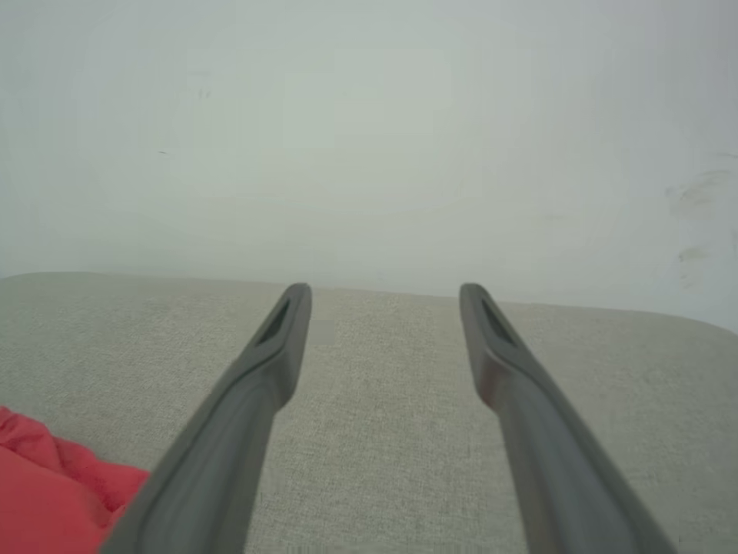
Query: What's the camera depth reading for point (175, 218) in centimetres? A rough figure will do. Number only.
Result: 71
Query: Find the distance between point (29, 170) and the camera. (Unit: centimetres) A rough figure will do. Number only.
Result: 74
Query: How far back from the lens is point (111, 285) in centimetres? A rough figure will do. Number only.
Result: 54
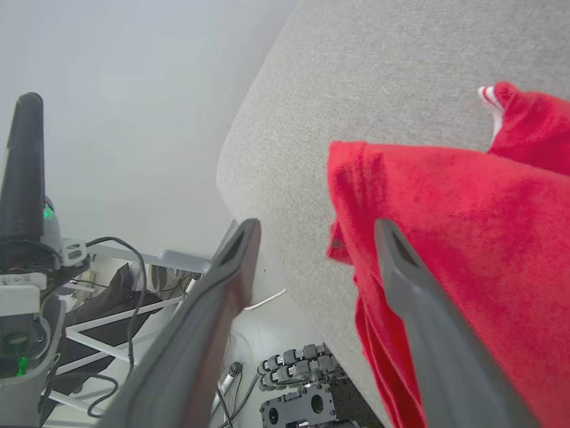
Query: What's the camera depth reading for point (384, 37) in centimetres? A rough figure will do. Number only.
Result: 26
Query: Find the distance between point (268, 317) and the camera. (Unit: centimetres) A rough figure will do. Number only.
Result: 84
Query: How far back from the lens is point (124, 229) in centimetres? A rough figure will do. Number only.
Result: 85
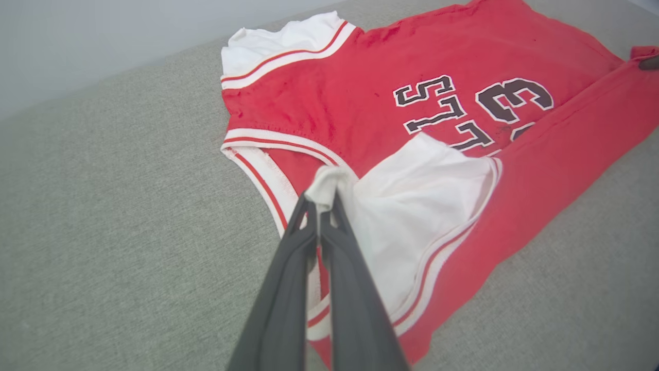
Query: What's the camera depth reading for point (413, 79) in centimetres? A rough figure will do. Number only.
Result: 25
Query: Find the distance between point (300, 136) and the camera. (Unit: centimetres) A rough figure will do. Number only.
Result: 21
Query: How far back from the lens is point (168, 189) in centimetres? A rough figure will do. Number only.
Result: 20
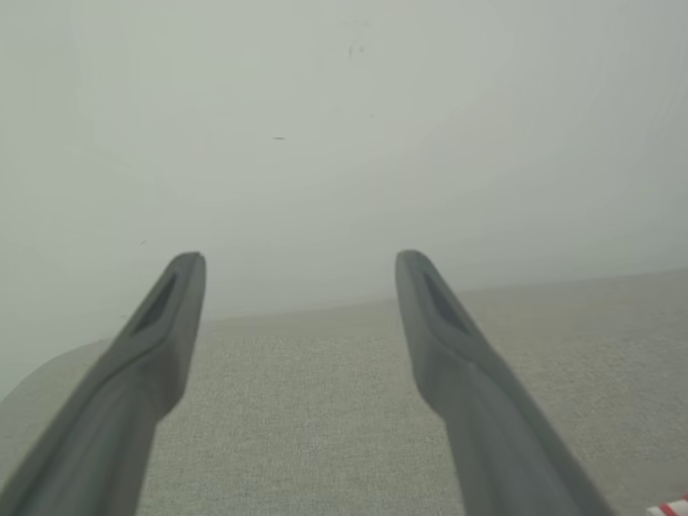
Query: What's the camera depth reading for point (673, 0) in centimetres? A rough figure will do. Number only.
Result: 55
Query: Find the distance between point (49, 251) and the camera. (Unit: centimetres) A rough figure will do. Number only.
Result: 65
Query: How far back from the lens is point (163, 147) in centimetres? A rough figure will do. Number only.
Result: 60
